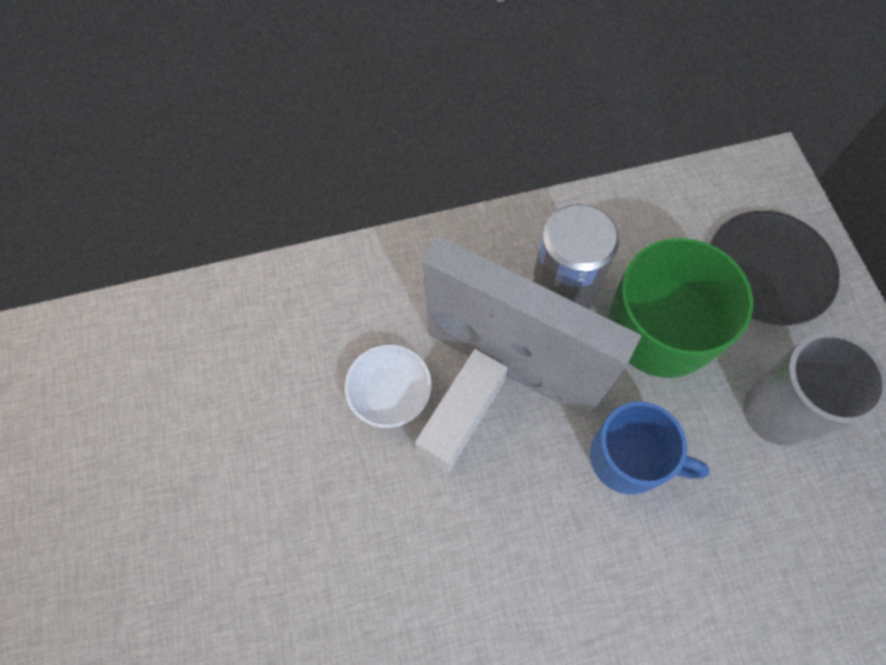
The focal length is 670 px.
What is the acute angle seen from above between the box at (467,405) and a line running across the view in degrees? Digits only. 58
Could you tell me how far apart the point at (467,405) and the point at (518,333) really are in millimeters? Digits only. 91
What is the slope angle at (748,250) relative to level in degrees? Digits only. 0
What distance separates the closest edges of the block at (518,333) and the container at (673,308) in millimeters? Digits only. 43
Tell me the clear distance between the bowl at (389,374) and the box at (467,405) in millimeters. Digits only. 14
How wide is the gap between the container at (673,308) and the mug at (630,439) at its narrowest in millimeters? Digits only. 45
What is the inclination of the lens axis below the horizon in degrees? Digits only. 68
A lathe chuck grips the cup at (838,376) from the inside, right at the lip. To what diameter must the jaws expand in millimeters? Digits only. 68
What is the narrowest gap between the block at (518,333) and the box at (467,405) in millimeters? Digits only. 5
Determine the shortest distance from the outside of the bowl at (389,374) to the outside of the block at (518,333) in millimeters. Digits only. 29
